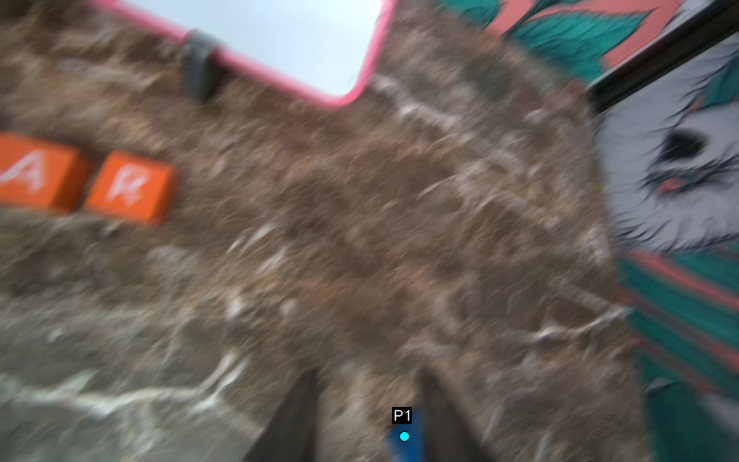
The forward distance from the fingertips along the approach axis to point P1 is 0.037 meters.
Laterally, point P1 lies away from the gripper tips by 0.025 meters right.
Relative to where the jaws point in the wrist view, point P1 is 0.100 meters down.
